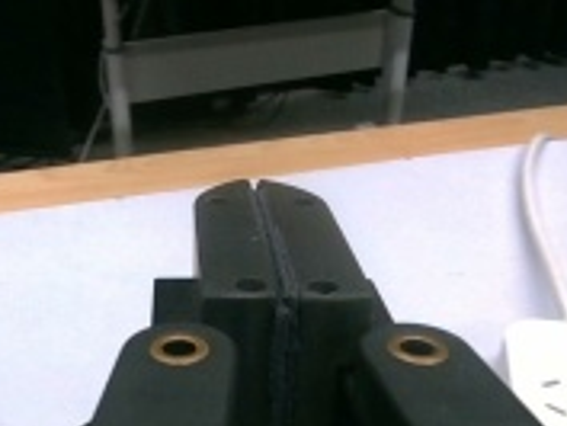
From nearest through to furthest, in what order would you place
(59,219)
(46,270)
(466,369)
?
(466,369)
(46,270)
(59,219)

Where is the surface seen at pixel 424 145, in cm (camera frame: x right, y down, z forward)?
(10.9, -5.2, 57.2)

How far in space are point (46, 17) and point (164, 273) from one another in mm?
1648

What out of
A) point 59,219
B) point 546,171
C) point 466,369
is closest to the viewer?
point 466,369

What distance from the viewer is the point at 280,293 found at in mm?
91

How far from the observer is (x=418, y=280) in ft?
1.25

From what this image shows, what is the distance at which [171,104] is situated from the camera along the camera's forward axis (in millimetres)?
2213

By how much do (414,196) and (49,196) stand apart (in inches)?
9.92

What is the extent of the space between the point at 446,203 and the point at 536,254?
0.233 feet

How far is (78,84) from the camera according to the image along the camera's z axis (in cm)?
202.2

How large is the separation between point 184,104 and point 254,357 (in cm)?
224.0

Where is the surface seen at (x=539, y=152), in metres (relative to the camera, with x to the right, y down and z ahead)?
(0.180, -0.042, 0.523)

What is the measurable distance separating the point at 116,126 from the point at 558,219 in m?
1.51

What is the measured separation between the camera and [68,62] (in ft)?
6.51

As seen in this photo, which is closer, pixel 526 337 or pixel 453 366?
pixel 453 366

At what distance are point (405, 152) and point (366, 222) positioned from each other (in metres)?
0.14

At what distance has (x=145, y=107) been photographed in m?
2.16

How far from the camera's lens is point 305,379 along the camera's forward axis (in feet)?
0.29

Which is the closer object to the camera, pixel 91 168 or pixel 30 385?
pixel 30 385

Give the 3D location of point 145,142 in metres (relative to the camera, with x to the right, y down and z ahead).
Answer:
(-0.419, -0.210, 2.089)

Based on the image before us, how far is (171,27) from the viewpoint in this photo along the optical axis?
219.5cm

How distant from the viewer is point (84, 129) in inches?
82.12

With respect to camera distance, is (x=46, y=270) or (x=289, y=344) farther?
(x=46, y=270)
